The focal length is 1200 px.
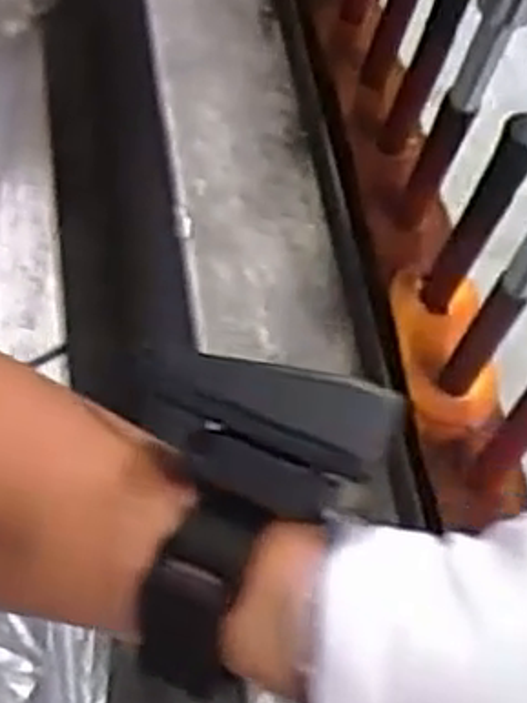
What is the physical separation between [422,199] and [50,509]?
0.33 m

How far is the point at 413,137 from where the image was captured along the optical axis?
2.184ft

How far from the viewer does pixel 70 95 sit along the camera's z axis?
3.240 ft

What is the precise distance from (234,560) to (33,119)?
63.7cm

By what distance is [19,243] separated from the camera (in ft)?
2.70

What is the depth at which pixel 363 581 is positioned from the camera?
32.5cm

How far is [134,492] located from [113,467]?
1.2 centimetres

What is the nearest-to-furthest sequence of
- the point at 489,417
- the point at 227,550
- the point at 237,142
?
the point at 227,550 < the point at 489,417 < the point at 237,142

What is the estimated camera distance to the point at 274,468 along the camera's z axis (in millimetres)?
330

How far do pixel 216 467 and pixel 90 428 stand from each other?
0.05m

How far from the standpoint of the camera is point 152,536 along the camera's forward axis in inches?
13.34

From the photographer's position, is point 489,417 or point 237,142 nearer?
point 489,417

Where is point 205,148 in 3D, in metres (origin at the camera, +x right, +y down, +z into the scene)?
(-0.033, -0.115, 0.670)

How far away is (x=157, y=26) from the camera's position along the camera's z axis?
2.333ft

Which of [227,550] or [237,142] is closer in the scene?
[227,550]

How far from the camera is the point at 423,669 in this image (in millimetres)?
308

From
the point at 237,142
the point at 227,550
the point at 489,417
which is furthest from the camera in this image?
the point at 237,142

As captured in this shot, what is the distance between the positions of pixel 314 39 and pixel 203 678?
1.537 ft

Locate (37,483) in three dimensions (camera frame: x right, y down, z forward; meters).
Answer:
(-0.066, 0.039, 0.352)

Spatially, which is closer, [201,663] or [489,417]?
[201,663]

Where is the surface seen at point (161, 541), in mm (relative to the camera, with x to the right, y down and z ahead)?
(-29, 52, 338)

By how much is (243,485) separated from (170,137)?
0.38 meters

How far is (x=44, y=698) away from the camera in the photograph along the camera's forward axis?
0.66 metres
